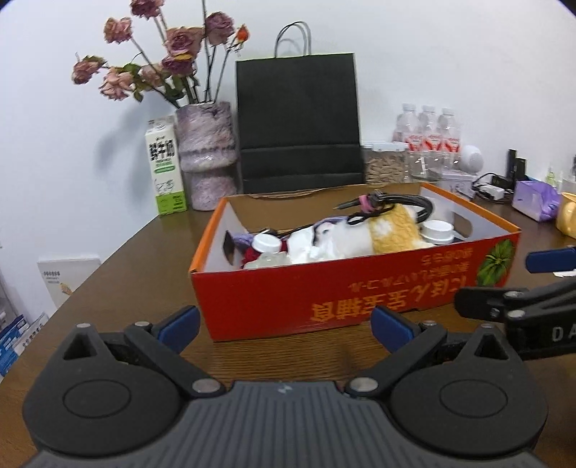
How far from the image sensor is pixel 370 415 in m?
0.047

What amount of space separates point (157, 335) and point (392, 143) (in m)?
0.623

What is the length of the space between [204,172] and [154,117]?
256mm

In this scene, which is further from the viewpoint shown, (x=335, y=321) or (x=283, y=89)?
(x=283, y=89)

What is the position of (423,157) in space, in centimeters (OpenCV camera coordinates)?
(32.0, -19.4, 54.6)

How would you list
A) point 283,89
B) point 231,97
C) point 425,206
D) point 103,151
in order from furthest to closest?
point 103,151 > point 231,97 > point 283,89 > point 425,206

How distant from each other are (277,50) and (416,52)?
1.205 ft

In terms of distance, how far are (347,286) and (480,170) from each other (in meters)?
0.665

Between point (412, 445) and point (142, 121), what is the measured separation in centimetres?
79.1

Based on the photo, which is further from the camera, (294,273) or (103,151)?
(103,151)

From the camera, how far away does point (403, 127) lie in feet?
1.880

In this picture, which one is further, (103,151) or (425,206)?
(103,151)

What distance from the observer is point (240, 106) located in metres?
0.498

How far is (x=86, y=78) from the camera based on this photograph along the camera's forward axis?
38.4cm

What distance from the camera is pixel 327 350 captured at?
0.201 m

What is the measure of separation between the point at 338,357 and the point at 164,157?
55.6 cm

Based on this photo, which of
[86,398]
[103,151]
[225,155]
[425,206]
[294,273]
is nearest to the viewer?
[86,398]

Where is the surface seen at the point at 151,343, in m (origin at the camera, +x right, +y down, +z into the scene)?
(-0.045, 0.034, 0.077)

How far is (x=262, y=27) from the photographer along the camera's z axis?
507mm

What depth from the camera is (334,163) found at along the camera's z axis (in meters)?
0.539

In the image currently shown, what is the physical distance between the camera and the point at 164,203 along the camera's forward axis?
58.9 cm

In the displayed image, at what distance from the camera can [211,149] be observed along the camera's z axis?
1.711 ft

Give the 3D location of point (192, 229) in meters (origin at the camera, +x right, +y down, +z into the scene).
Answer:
(-0.176, -0.022, 0.486)
